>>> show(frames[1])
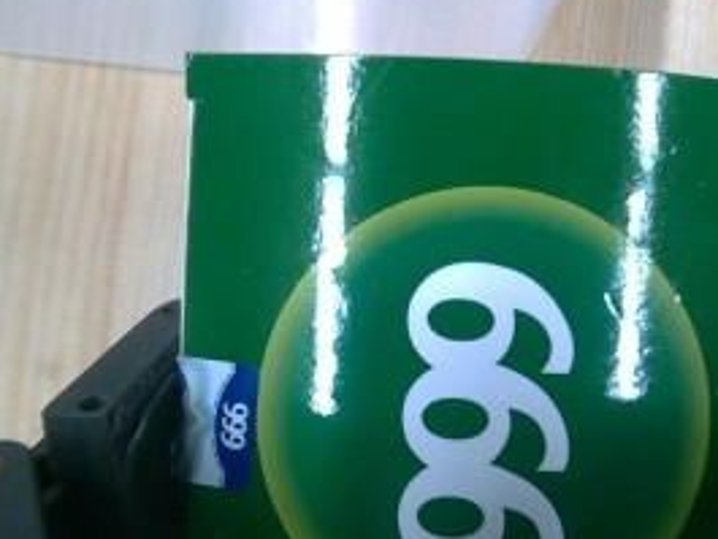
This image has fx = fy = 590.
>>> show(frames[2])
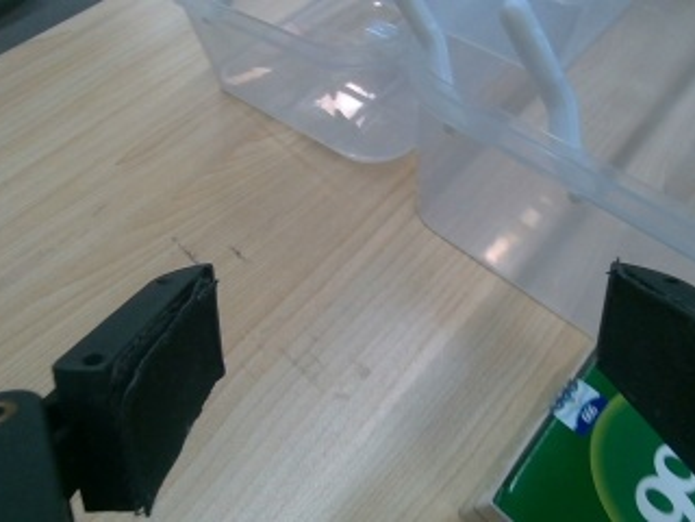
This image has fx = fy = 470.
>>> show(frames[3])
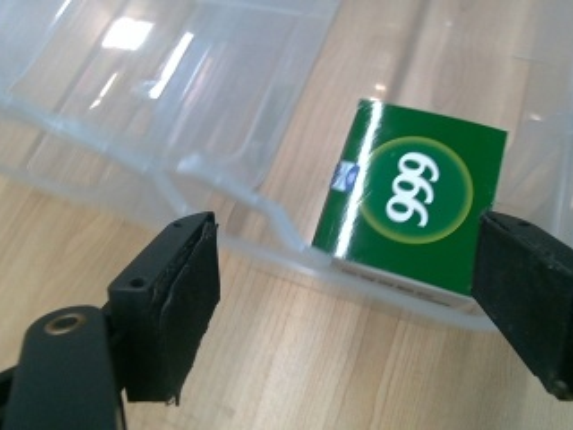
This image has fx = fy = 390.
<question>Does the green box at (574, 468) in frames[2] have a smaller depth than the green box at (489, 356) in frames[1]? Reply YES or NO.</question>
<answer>NO</answer>
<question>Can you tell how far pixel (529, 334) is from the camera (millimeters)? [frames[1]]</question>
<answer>70</answer>
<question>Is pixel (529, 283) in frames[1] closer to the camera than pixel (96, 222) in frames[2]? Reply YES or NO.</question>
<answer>YES</answer>
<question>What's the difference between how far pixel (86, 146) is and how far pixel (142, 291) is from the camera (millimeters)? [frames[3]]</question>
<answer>270</answer>
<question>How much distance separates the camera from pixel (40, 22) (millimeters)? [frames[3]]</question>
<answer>405</answer>
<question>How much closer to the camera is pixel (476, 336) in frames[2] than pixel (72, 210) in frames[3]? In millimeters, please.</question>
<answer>73</answer>
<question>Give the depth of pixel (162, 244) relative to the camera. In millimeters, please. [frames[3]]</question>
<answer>84</answer>
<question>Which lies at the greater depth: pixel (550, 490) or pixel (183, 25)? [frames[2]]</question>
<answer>pixel (183, 25)</answer>
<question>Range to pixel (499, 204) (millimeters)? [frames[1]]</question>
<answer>71</answer>
